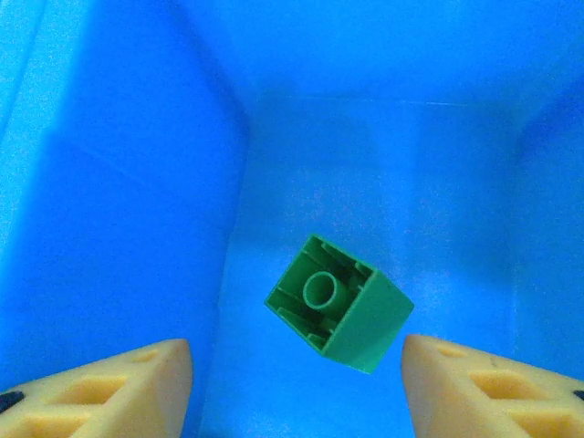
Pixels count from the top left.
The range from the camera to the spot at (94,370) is 0.072 m.
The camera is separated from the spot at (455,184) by 0.163 m.
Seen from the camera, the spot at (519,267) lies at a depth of 0.150 m.
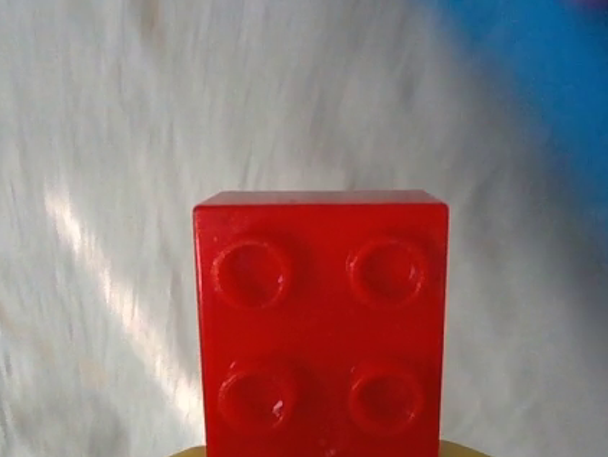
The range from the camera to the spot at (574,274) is 0.169 m.
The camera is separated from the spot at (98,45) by 0.181 m.
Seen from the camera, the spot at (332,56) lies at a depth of 0.175 m.
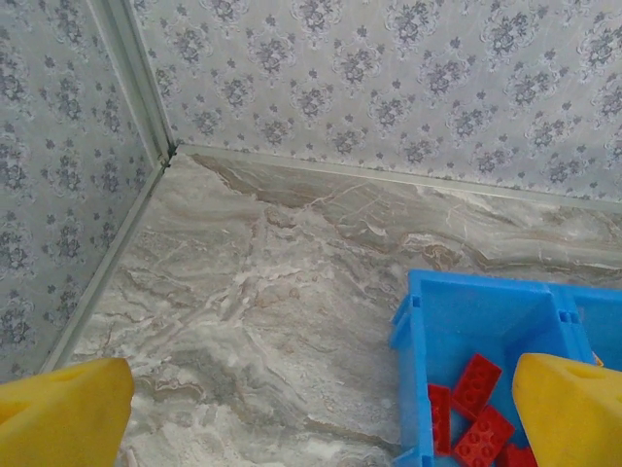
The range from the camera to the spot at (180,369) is 0.425 m.
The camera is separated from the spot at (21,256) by 0.410 m.
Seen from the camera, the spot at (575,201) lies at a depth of 0.609 m.
